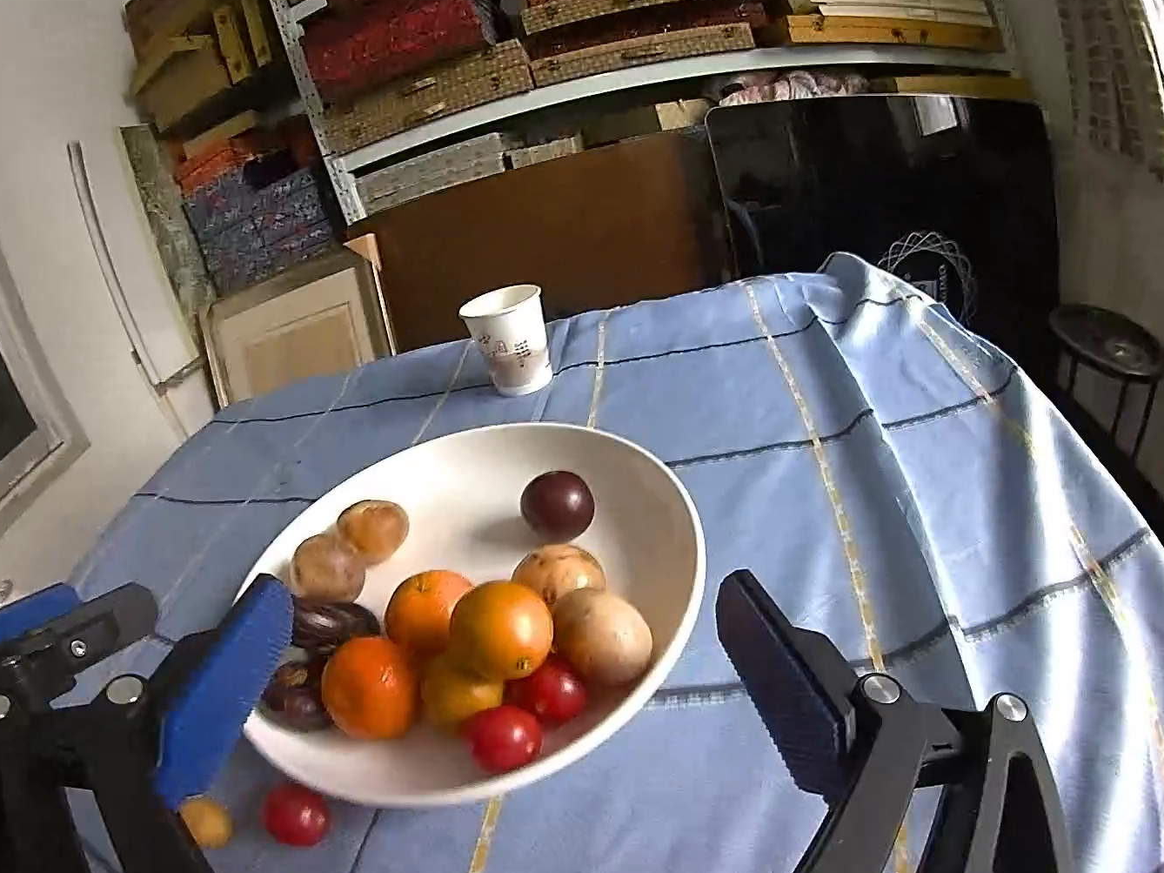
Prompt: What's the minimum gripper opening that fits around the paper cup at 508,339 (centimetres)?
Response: 6.3 centimetres

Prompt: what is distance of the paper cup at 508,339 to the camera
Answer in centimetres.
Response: 45.3 centimetres

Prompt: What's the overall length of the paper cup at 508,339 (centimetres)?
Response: 10.5 centimetres

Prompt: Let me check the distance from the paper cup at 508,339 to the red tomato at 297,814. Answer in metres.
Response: 0.381 metres

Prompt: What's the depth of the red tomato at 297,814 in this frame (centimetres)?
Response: 16.4 centimetres

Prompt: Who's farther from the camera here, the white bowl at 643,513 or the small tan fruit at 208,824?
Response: The white bowl

